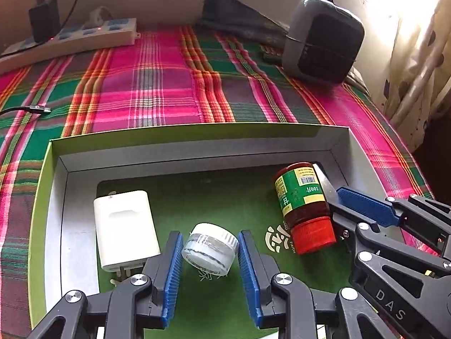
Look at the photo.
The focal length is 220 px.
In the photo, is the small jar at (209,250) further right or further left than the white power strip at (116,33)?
Right

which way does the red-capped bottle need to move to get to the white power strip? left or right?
Left

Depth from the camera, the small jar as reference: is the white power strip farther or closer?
Farther

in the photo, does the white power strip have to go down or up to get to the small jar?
Down

